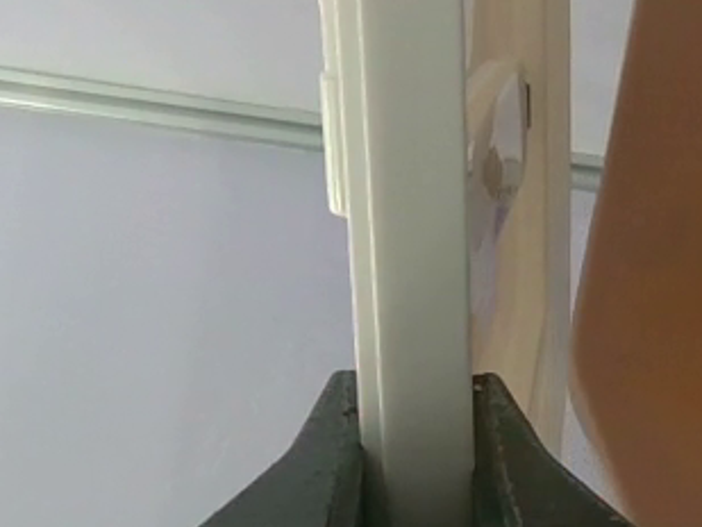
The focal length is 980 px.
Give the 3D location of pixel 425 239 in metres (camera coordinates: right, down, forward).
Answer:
(0.008, -0.002, 0.096)

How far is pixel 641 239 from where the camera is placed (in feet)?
1.146

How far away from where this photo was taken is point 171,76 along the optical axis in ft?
2.759

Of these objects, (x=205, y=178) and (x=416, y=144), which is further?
(x=205, y=178)

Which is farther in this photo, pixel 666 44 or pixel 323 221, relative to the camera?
pixel 323 221

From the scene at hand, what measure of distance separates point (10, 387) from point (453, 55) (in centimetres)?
89.3

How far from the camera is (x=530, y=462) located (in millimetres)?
102

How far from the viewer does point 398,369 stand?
0.100 metres

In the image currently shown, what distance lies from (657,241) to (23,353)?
704mm

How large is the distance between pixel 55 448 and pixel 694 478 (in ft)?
2.397

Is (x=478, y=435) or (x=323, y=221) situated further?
(x=323, y=221)

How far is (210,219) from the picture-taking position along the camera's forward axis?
91.8 cm

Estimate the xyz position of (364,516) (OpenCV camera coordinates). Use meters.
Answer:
(0.002, 0.025, 0.098)

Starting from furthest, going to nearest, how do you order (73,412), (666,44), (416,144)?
(73,412) → (666,44) → (416,144)

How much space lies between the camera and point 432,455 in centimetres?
10.3

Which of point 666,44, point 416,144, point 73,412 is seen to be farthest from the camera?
point 73,412

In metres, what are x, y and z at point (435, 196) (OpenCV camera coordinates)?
(0.008, -0.006, 0.095)

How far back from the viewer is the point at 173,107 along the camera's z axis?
0.908 metres

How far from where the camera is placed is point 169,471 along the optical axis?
907mm

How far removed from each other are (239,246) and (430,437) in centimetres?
82.2

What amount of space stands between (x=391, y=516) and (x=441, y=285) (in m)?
0.027

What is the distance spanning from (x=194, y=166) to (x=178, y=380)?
19.6cm

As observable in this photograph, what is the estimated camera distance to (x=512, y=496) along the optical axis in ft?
0.304
